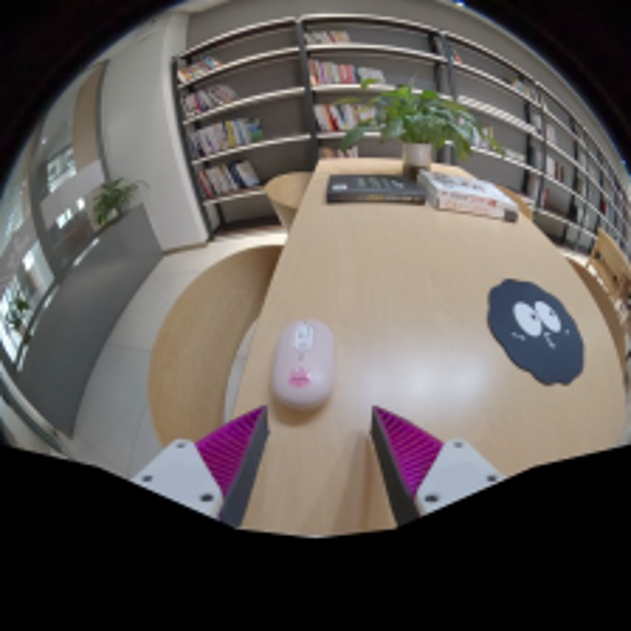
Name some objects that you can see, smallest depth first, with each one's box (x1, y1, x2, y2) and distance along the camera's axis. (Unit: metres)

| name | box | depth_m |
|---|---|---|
| pink computer mouse | [273, 321, 332, 408] | 0.221 |
| wooden chair | [149, 245, 282, 445] | 0.404 |
| white thick book | [417, 172, 518, 223] | 0.475 |
| black book | [327, 175, 425, 206] | 0.559 |
| wooden chair | [265, 172, 313, 231] | 0.919 |
| white thick book | [237, 161, 259, 186] | 1.843 |

